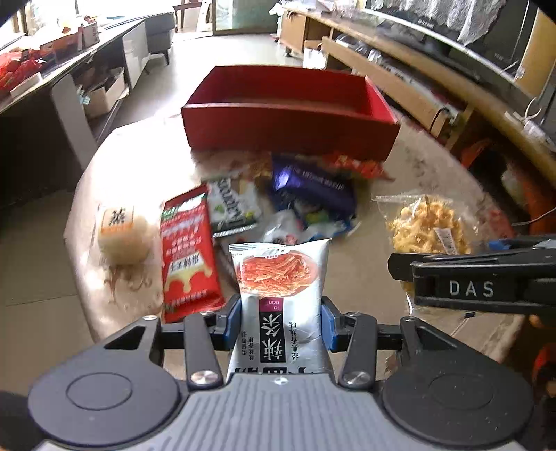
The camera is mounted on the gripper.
1. the surface at [310, 133] further from lens than the surface at [293, 62]
[A] No
[B] Yes
[A] No
2. What's the distance to the surface at [322, 419] from the camera position?
[A] 2.4 cm
[B] 4.6 cm
[C] 16.1 cm
[D] 8.6 cm
[B] 4.6 cm
3. Please tell me the depth of the surface at [123, 56] as seen from the camera.
[A] 213.0 cm
[B] 122.4 cm
[C] 70.4 cm
[D] 370.7 cm
[C] 70.4 cm
4. Could you check if the surface at [99, 226] is closer to the camera than 28 cm?
[A] Yes
[B] No
[A] Yes
5. So how far away from us is the surface at [171, 39] in this picture?
[A] 122.1 cm
[B] 207.4 cm
[A] 122.1 cm
6. i need the depth for the surface at [157, 188]
[A] 28.7 cm
[B] 53.2 cm
[C] 15.5 cm
[A] 28.7 cm
